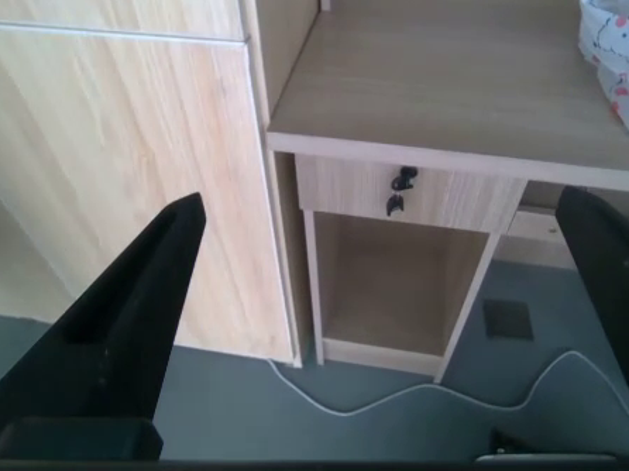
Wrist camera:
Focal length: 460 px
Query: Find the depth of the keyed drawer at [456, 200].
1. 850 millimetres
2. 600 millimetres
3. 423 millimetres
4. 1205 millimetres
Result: 2. 600 millimetres
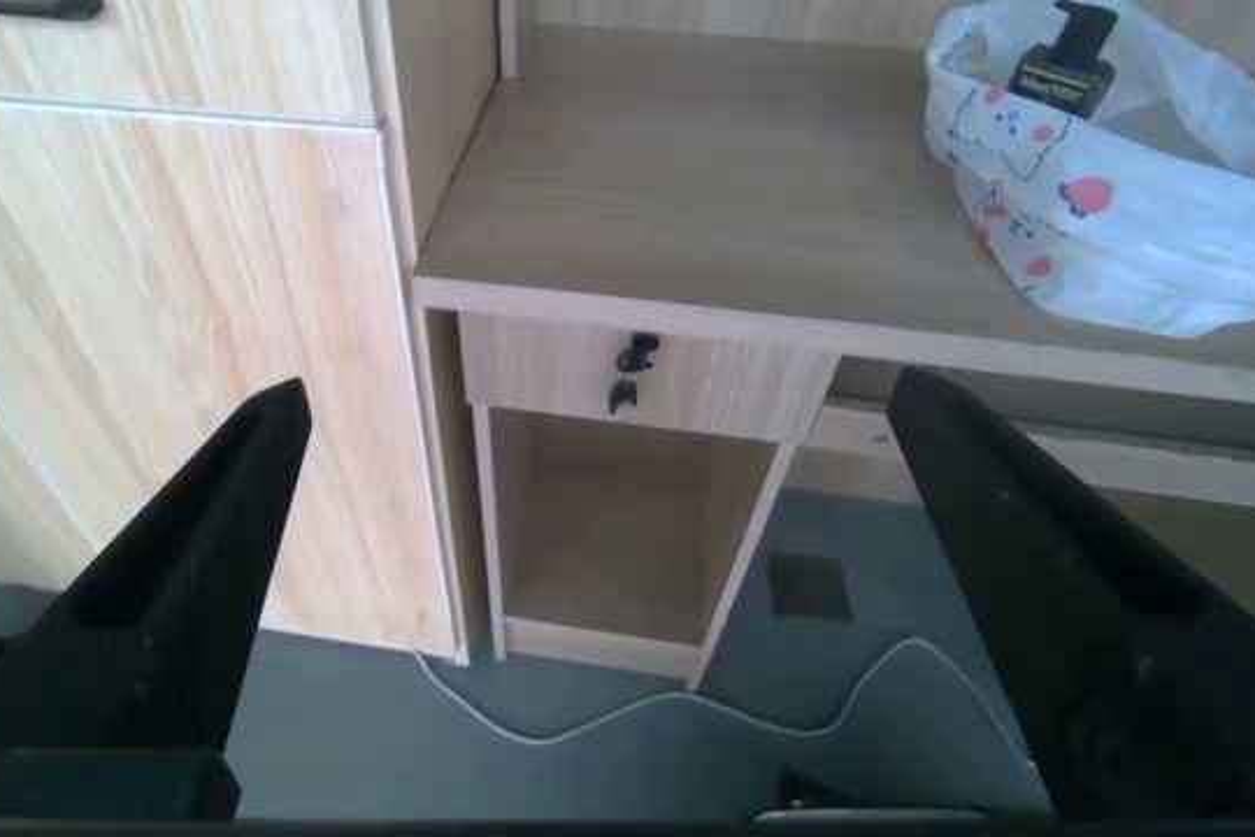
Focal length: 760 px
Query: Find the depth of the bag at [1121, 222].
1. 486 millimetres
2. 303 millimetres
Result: 1. 486 millimetres
